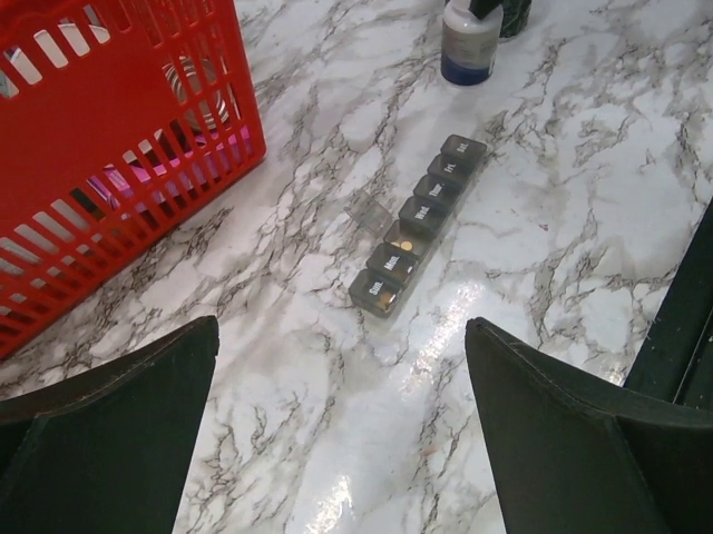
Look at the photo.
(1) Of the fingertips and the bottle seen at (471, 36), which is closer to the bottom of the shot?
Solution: The fingertips
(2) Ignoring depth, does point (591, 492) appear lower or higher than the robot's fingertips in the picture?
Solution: Lower
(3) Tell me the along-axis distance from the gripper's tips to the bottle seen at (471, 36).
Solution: 311 mm
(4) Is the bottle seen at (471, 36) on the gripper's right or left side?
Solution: Right
